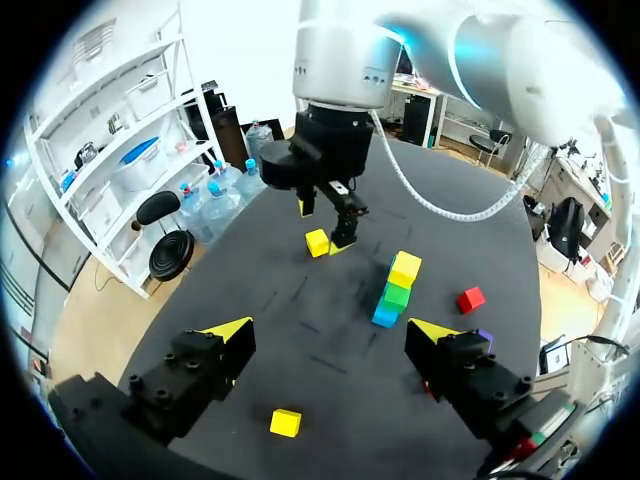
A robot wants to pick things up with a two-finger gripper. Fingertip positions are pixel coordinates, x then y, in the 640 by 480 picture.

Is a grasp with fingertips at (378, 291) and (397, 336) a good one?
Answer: No

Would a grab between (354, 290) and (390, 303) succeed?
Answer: No

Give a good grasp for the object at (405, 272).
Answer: [[377, 282], [417, 295]]

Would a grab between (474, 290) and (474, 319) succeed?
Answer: Yes

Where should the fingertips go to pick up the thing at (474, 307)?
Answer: [[449, 297], [485, 305]]

